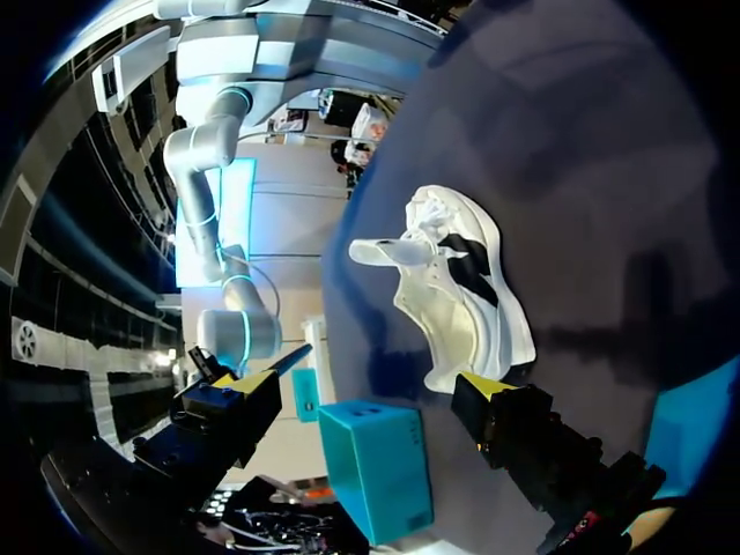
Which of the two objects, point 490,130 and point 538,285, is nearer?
point 538,285

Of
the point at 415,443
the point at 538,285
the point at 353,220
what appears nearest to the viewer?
the point at 538,285

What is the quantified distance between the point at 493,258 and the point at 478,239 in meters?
0.029

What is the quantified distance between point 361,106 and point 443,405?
2.868 m

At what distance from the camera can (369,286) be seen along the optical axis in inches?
25.34

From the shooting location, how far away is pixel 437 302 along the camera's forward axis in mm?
277

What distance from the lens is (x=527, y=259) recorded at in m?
0.233

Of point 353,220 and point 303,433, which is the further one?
point 303,433

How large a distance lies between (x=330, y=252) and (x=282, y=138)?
270.7 centimetres

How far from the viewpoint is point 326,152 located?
285.8 centimetres

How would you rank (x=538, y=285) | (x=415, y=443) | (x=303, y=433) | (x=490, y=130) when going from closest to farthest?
(x=538, y=285) < (x=490, y=130) < (x=415, y=443) < (x=303, y=433)

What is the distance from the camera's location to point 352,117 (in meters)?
2.281

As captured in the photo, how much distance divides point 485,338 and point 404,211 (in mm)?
338

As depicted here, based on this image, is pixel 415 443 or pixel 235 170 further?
pixel 235 170

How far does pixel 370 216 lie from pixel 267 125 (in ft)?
10.304

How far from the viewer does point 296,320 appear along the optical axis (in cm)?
224.0

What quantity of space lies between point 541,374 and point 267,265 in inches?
90.80

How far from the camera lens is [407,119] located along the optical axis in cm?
44.4

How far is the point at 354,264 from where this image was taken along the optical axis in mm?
743

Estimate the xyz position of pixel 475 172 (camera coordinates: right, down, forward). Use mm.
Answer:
(153, -156, 297)

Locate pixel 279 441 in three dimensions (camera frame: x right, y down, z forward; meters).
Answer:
(-0.888, 1.583, 1.967)

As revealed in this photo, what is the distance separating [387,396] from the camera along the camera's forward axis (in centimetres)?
54.3

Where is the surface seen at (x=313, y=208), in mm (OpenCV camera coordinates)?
(-592, -820, 2560)
